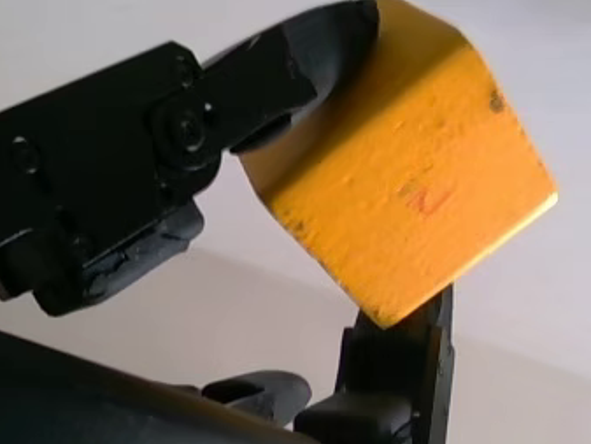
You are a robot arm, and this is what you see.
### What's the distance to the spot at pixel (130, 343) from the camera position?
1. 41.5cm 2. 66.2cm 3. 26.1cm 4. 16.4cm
2

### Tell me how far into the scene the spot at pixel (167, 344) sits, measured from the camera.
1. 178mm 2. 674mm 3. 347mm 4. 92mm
2

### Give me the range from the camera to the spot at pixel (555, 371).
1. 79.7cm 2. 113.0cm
1

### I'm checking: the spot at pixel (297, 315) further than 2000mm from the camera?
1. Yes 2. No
2

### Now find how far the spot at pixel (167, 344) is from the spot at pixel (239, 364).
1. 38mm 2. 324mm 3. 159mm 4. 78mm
4

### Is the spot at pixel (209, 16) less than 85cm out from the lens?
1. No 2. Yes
2

